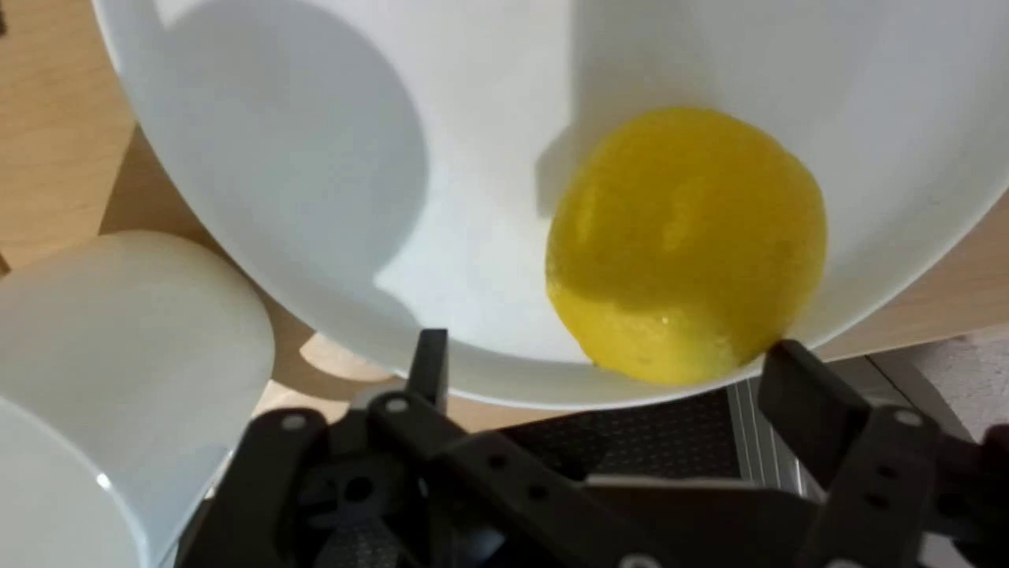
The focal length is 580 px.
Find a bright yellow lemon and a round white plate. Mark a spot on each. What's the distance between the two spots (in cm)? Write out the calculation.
Bright yellow lemon: pixel (686, 244), depth ≈ 14.2 cm
Round white plate: pixel (474, 196), depth ≈ 18.8 cm
Gap in the image plane ≈ 5.8 cm
Depth gap = 18.8 - 14.2 = 4.6 cm
Straight-line distance = √(gap in the image plane² + depth gap²) = √(5.8² + 4.6²) = 7.4 cm
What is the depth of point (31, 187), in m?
0.20
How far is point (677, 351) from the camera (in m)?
0.15
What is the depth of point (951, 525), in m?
0.12
